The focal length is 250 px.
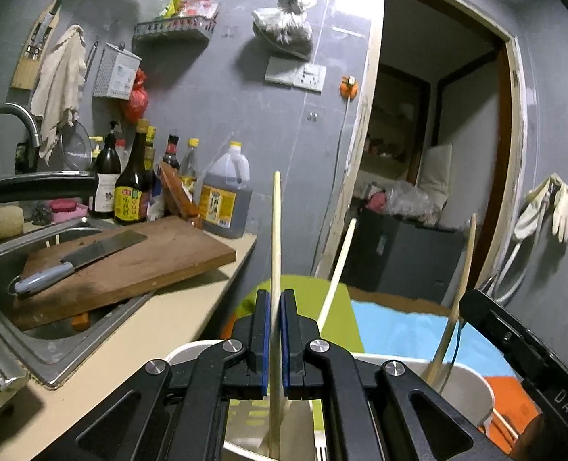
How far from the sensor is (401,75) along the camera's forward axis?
1.662 meters

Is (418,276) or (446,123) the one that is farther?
(446,123)

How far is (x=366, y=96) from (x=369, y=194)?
1.299 metres

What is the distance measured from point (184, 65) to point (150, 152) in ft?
1.071

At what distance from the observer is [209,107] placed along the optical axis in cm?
65.1

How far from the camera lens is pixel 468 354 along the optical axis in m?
0.300

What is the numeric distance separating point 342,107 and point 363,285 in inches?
38.50

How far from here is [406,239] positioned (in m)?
1.074

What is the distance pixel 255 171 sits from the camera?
0.692 m

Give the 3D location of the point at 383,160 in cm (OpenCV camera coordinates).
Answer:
(83.1, -57.9, 189.7)

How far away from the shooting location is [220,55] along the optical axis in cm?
61.1

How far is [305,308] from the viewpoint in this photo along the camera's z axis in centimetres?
38.3

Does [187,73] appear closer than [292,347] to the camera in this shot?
No

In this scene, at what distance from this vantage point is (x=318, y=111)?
2.123 feet

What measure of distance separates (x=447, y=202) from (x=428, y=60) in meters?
1.157

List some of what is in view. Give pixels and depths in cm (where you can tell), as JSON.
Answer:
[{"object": "counter", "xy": [174, 324], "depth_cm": 26.7}, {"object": "wooden spoon", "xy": [460, 284]}, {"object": "cleaver", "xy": [81, 256], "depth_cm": 30.3}, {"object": "sink", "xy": [49, 332]}, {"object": "pale wooden chopstick", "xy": [276, 235]}, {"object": "doorway", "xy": [432, 163], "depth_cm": 151.7}]

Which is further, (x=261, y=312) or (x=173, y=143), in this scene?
(x=173, y=143)

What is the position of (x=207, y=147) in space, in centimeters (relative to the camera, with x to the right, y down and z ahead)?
(-22.4, -24.6, 67.9)
